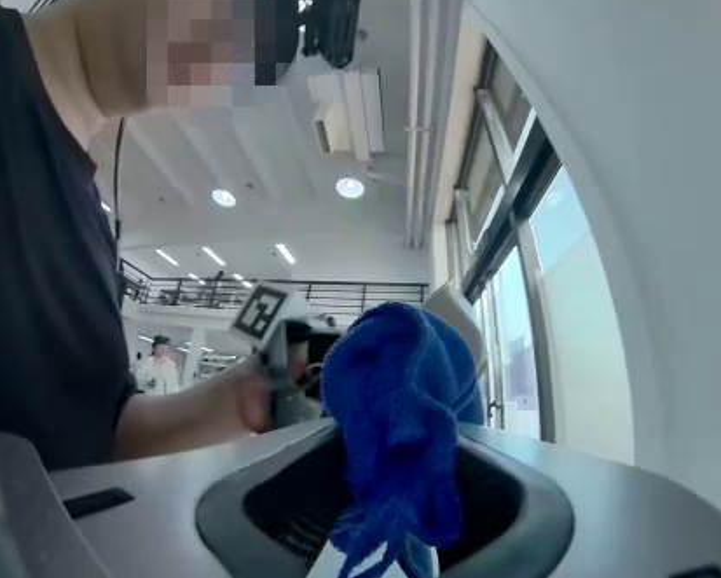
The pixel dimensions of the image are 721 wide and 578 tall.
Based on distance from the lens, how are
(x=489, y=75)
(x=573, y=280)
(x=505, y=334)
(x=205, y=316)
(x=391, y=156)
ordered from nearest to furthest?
(x=573, y=280) → (x=505, y=334) → (x=489, y=75) → (x=391, y=156) → (x=205, y=316)

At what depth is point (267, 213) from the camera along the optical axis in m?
6.003

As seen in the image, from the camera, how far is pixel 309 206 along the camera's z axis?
6082 millimetres

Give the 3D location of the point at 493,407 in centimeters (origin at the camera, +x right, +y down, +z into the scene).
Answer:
(110.6, 101.3, 193.7)

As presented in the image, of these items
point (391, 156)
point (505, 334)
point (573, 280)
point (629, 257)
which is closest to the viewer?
point (629, 257)

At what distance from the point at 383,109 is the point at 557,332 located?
13.028 feet

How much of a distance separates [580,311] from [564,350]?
9.45 inches

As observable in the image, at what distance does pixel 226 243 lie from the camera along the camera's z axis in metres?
6.025

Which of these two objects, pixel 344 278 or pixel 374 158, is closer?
pixel 374 158

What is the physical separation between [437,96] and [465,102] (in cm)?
40.6

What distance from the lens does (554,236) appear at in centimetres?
131.3

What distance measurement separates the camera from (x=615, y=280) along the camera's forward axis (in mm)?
486

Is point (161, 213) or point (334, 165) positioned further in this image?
point (161, 213)

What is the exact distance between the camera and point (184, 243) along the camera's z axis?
595.9 cm

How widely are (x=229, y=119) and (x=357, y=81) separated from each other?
8.503 ft

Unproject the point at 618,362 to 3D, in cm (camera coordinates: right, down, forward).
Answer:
(101.3, 29.2, 73.5)

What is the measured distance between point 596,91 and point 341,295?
17.576 ft

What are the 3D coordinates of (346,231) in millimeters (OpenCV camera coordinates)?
(-336, -1344, 6078)

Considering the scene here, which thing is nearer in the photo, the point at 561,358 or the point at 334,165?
the point at 561,358

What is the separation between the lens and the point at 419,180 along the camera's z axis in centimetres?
417.2

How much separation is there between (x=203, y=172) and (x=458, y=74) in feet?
17.663

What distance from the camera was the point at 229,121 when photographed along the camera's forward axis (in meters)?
4.237

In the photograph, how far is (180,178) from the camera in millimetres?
5295
